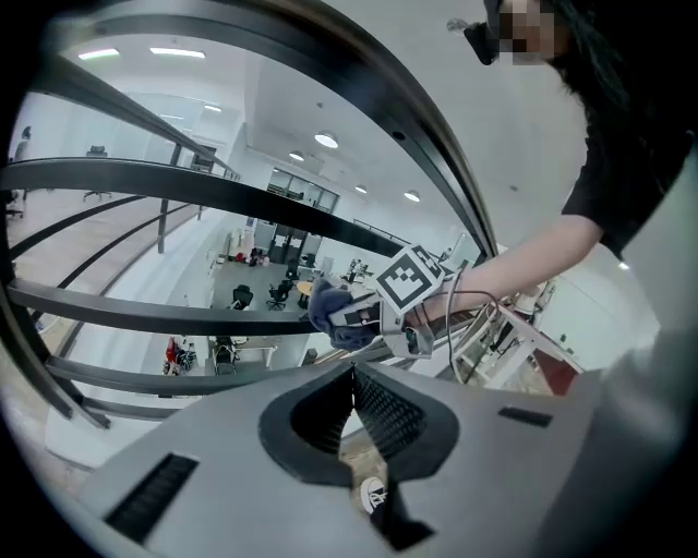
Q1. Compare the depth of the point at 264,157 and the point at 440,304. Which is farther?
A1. The point at 264,157 is more distant.

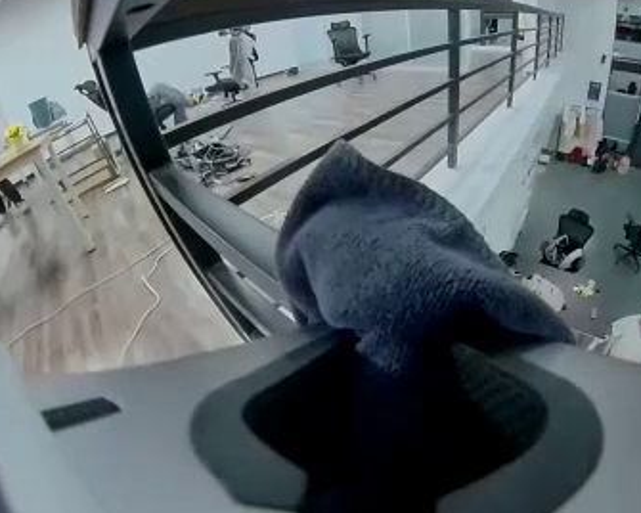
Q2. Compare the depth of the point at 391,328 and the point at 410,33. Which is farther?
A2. The point at 410,33 is more distant.

